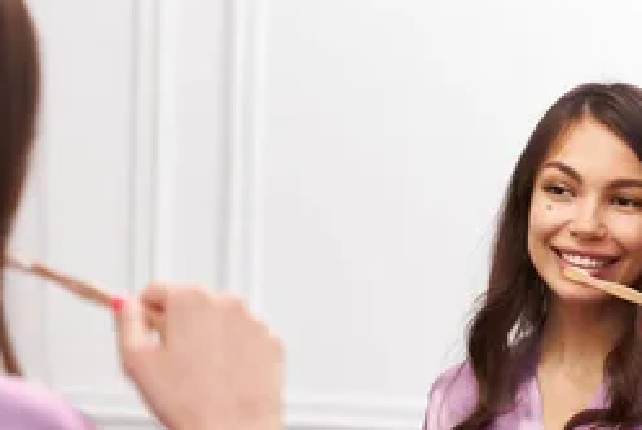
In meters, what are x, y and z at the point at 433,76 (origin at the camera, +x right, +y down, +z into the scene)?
(0.06, -0.08, 1.02)

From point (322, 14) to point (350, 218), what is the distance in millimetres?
123

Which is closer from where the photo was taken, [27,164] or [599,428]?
[27,164]

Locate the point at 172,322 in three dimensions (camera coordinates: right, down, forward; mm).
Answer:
(-52, 37, 613)

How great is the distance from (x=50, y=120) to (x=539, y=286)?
0.33 metres

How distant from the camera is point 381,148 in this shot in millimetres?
1034

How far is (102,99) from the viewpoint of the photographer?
3.67ft

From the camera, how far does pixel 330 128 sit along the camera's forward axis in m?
1.05

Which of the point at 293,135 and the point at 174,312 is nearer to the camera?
the point at 174,312

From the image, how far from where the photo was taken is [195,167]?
1086 mm

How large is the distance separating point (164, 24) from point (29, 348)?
218 mm

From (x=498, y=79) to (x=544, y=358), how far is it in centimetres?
16

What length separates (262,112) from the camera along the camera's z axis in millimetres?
1069

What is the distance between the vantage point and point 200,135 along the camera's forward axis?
42.7 inches

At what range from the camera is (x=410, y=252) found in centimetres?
103

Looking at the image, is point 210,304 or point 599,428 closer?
point 210,304

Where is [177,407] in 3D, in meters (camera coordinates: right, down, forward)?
(-0.05, 0.07, 0.60)

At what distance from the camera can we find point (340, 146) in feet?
3.44

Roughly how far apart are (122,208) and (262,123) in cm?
11

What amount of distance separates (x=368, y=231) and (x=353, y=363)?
0.26 feet

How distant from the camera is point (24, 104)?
56 cm
